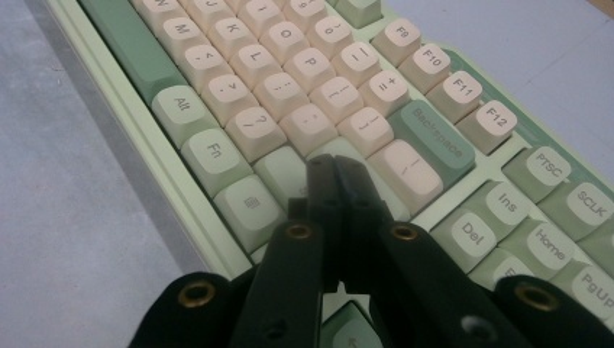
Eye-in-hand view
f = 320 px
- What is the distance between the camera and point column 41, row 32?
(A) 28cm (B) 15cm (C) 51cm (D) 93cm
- (B) 15cm
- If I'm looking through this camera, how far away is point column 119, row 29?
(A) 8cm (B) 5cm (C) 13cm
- (C) 13cm
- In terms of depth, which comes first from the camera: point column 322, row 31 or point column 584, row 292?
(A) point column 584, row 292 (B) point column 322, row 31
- (A) point column 584, row 292
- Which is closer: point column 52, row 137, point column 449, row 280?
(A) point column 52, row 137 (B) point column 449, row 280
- (B) point column 449, row 280
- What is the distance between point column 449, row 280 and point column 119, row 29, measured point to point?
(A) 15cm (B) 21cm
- (A) 15cm
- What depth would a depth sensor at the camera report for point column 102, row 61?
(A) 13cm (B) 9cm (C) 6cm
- (A) 13cm
